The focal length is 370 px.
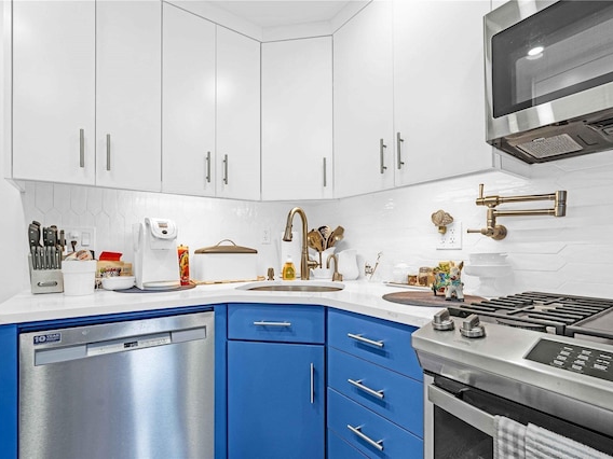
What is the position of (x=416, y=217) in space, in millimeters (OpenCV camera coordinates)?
(589, -67, 1985)

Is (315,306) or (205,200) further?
(205,200)

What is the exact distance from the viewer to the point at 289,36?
224 centimetres

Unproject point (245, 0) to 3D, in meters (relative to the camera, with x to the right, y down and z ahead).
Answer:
(-0.33, -1.25, 2.01)

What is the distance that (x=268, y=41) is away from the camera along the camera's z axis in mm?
2263

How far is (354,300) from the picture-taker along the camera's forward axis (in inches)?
59.7

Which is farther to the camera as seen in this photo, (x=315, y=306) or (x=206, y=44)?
(x=206, y=44)

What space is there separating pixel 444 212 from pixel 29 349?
1.78 meters

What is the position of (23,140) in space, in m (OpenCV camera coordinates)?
(-1.18, -0.37, 1.54)

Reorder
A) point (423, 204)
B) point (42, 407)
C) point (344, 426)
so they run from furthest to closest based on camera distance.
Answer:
1. point (423, 204)
2. point (344, 426)
3. point (42, 407)

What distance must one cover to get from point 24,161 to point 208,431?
1.39 m

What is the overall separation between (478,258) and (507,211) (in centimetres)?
23

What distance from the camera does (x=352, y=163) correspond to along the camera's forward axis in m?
2.02

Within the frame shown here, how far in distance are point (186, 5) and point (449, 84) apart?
145 centimetres

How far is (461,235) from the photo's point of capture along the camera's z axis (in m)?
1.76

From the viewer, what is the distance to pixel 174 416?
154 cm

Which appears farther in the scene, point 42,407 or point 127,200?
point 127,200

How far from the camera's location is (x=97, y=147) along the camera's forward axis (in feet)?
5.59

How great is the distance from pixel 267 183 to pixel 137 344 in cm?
116

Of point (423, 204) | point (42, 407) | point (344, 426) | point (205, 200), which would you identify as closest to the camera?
point (42, 407)

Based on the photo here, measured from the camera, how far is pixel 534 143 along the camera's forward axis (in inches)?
48.7

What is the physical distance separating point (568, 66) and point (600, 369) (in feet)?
2.82

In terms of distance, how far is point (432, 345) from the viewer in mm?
841
